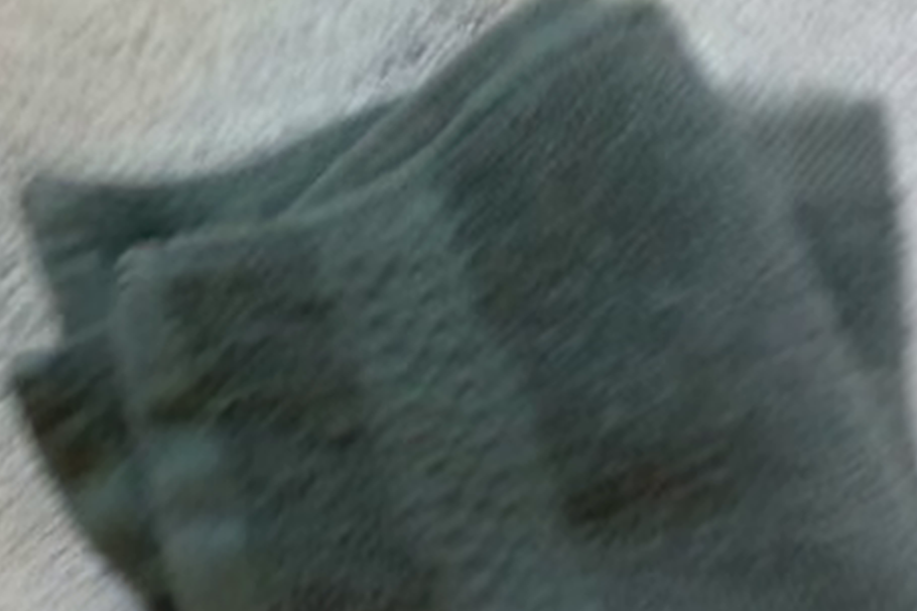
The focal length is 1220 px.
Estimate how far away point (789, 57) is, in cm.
23.7
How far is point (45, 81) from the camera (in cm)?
24.2
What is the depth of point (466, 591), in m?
0.233
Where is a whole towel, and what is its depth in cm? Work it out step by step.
Position in the image: (520, 501)
Edge pixels: (113, 555), (900, 390)
Size in pixels = √((900 - 113)² + (555 - 390)²) = 804 px
True size ≈ 16.1 cm
Depth = focal length × true size / size in pixels = 1220 × 16.1 / 804 = 24.4 cm
